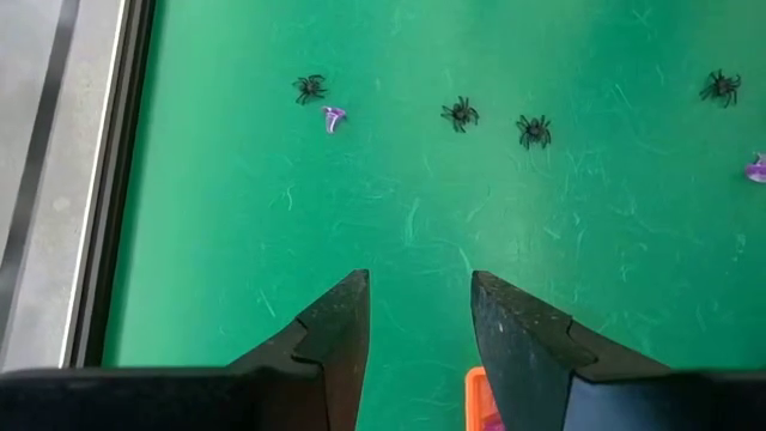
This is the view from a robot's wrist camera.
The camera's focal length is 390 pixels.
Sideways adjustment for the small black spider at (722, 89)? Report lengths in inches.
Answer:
10.7 to the right
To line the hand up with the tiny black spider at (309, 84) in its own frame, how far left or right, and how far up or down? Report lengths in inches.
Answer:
3.3 to the left, 2.0 up
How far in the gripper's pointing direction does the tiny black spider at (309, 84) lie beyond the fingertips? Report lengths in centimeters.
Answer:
29.3
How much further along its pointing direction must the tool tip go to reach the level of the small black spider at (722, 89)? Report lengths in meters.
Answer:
0.245
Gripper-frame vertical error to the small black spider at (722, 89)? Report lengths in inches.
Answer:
1.9 up
